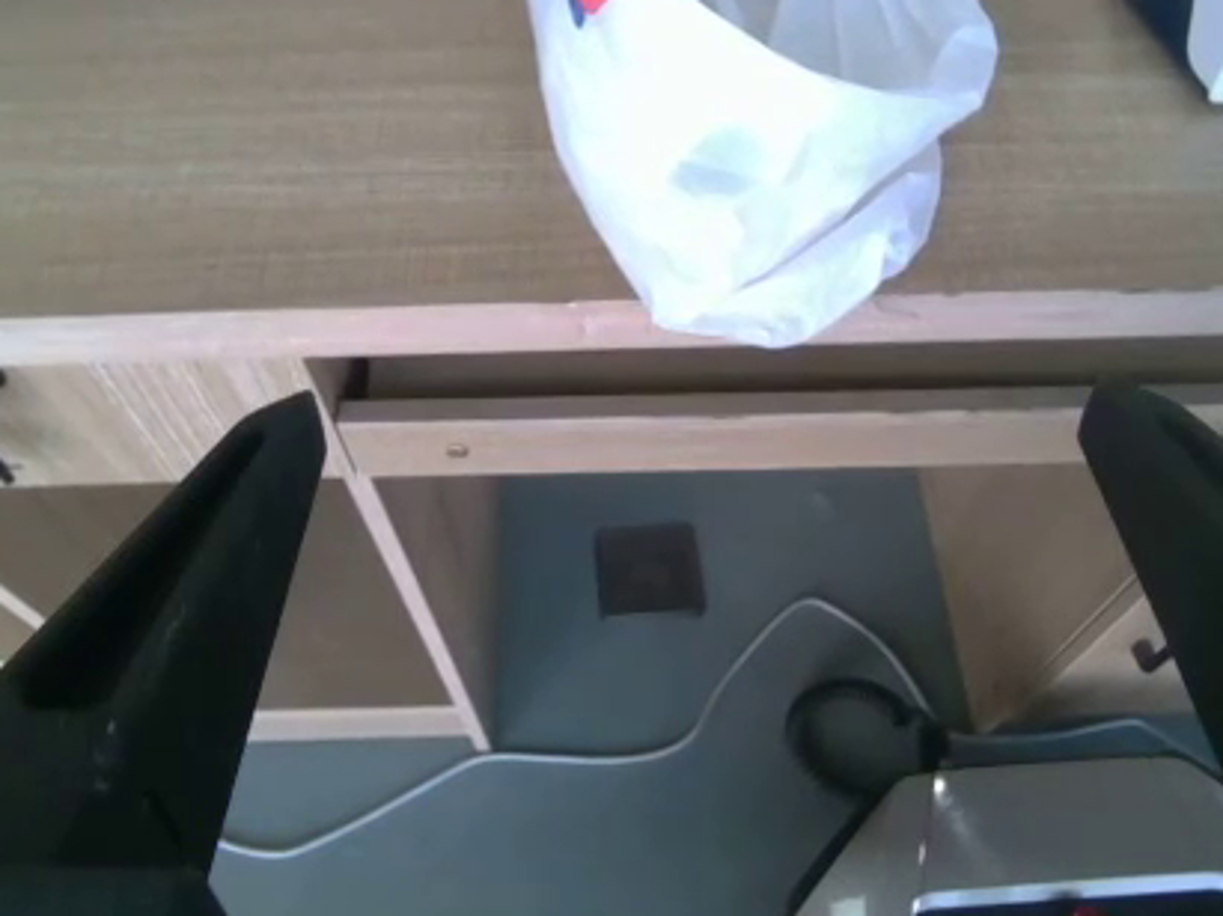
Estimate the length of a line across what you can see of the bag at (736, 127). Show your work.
Actual span ≈ 14.1 cm
Edge pixels: (551, 127), (947, 127)
Apparent span = 947 - 551 = 396 px
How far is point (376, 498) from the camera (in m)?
0.570
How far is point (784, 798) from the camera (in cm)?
96.7
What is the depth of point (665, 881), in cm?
92.9
